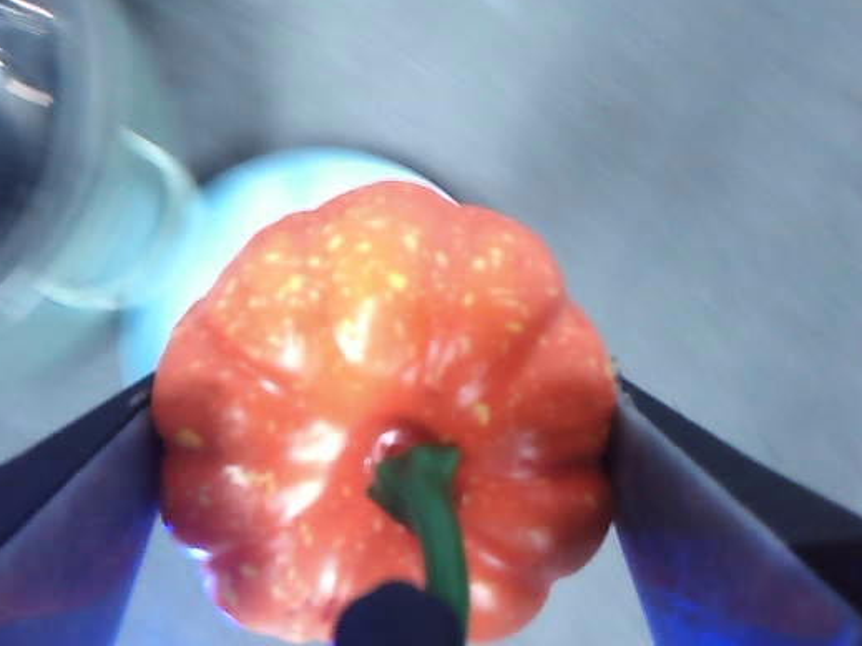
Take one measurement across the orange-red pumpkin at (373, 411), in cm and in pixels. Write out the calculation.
Physical size ≈ 6.8 cm
Edge pixels: (153, 411), (612, 411)
Size in pixels = 612 - 153 = 459 px
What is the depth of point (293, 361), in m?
0.102
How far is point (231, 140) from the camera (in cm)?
41.8
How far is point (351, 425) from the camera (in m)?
0.100
